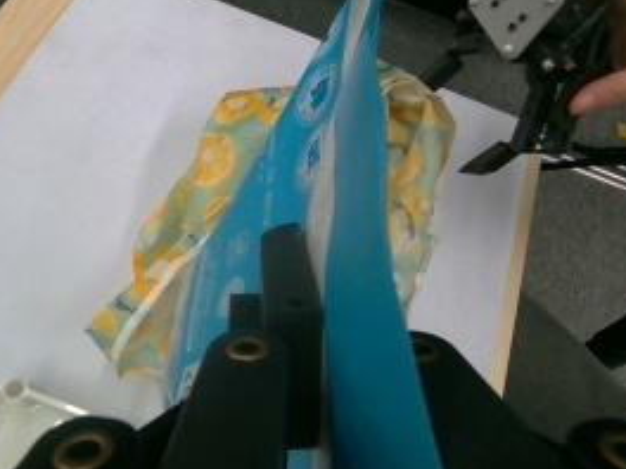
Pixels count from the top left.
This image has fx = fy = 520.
[request] In this picture, how far from the camera is the spot at (133, 181), in cm?
[reply] About 44.5 centimetres
[request] depth from camera for the spot at (482, 245)
Use cm.
[reply] About 51.0 centimetres
[request] Range to the spot at (152, 3), in cm?
[reply] About 52.7 centimetres
[request] does the spot at (456, 304) sit closer to the lens than the spot at (601, 292) does
(Y/N)
[reply] Y
[request] Tell which is farther away: the spot at (129, 292) or the spot at (608, 304).
[reply] The spot at (608, 304)
[request] If you stretched a string from the spot at (608, 304) straight to the spot at (456, 304), how long would it be, in cm?
[reply] About 110.5 centimetres
